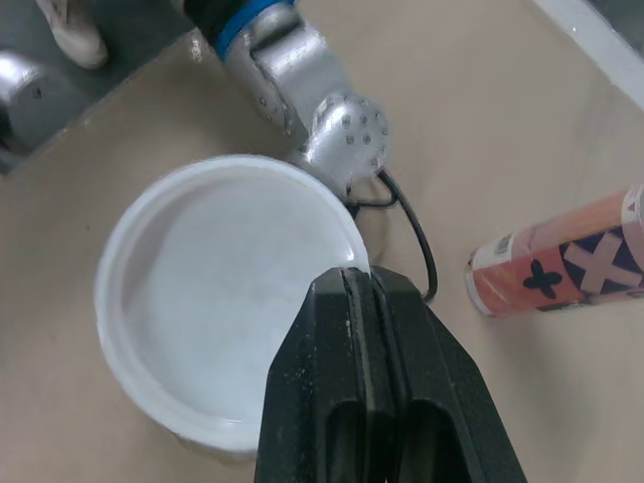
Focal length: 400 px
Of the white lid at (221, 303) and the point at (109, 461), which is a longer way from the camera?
the point at (109, 461)

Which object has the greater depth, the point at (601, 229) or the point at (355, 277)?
the point at (601, 229)

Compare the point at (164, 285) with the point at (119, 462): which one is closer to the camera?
the point at (164, 285)

